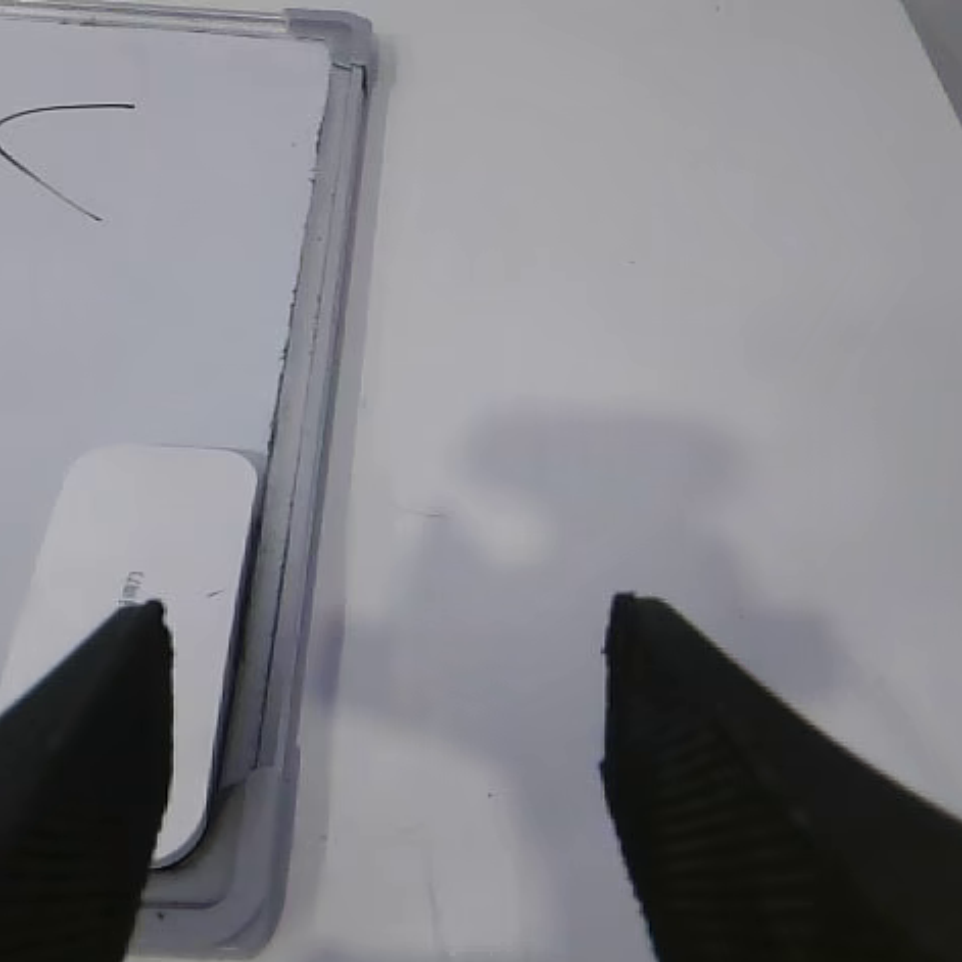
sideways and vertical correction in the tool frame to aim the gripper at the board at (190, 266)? Move 7.7 cm to the left and 3.2 cm down.
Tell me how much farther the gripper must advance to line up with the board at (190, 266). That'd be 32.6 cm.
